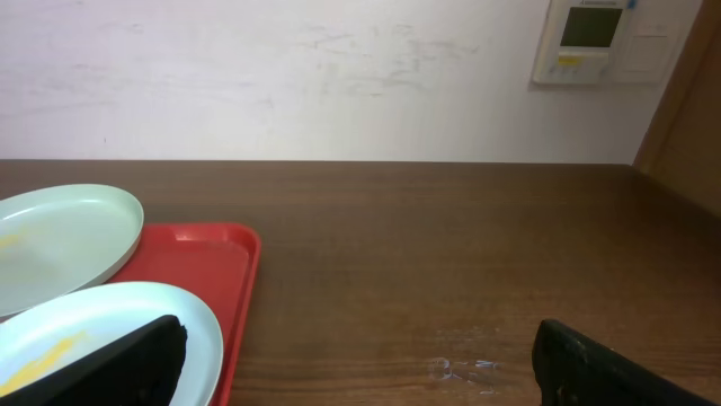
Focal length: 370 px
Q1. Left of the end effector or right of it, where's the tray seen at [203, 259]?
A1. left

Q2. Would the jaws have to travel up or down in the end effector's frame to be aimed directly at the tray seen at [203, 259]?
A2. down

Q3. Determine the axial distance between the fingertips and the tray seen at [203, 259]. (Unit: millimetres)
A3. about 248 mm

